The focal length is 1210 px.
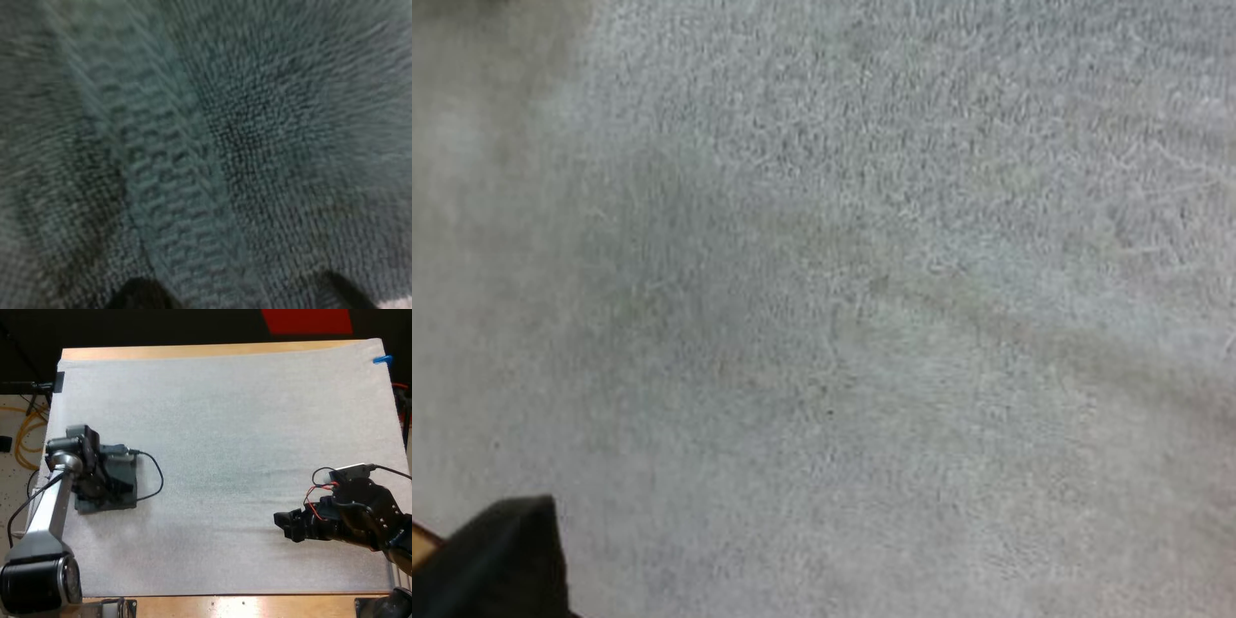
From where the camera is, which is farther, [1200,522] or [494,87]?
[494,87]

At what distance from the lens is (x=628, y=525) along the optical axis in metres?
0.454

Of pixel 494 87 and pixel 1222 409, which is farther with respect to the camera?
pixel 494 87

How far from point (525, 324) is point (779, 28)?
0.154 meters

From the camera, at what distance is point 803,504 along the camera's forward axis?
1.396ft

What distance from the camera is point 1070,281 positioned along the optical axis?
1.294 ft

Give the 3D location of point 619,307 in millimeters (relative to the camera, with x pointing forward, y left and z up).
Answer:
(476, 80, 1)

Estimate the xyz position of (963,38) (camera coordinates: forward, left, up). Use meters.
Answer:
(0.422, -0.048, 0.094)

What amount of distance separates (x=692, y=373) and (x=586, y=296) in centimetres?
5.8

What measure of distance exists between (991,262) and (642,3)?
0.621ft

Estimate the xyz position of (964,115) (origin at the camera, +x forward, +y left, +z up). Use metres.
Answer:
(0.419, -0.049, 0.067)

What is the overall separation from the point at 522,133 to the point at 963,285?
208 mm

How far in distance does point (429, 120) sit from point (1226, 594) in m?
0.370

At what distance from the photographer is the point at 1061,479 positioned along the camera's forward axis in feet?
1.260

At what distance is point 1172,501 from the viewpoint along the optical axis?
0.366 meters

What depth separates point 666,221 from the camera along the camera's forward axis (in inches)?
18.74

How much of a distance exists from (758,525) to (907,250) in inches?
4.34

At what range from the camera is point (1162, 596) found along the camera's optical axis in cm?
36.3

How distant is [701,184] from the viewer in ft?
1.546

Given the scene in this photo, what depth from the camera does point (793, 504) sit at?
16.82 inches
